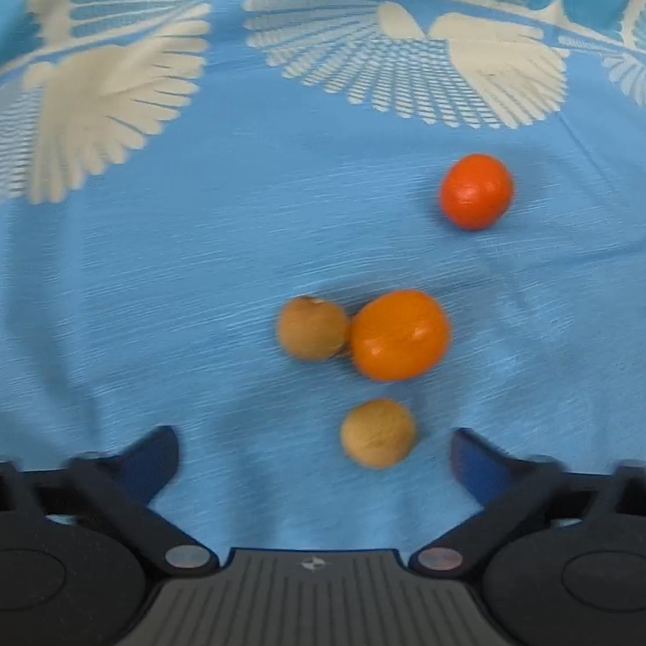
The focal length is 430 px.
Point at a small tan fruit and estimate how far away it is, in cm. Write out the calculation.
Location: (378, 430)
Opposite edges: (345, 451), (412, 417)
Span in pixels = sqrt((412 - 345)^2 + (451 - 417)^2) = 75 px
Actual span ≈ 2.7 cm
Depth = focal length * actual span / span in pixels = 430 * 2.7 / 75 = 15.5 cm
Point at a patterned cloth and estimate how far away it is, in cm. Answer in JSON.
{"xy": [234, 127], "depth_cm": 21.8}
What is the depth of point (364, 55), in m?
0.25
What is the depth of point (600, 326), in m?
0.18
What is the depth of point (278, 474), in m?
0.15
